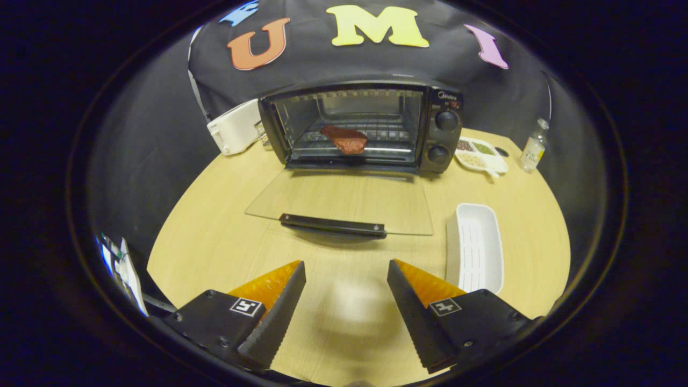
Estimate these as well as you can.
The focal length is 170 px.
Input: In this picture, how far from the camera is the black toaster oven @ column 361, row 127?
Output: 41.2 centimeters.
Input: In this picture, how far from the camera is the white empty tray @ column 474, row 248?
Output: 19.4 centimeters.
Input: In this picture, how far from the camera is the white appliance @ column 235, row 127?
Output: 42.4 centimeters.
Input: In this picture, how far from the camera is point column 458, row 208?
Output: 21.5 centimeters.
Input: In this picture, how far from the camera is point column 431, row 300?
Output: 7.5 centimeters.
Input: In this picture, how far from the camera is point column 315, row 89?
Output: 22.6 centimeters.
Input: Point column 381, row 288 and point column 405, row 278: which is further from the camera?
Output: My answer is point column 381, row 288.
Input: At what distance from the camera does point column 222, row 165 appear?
Output: 48.4 centimeters, roughly.
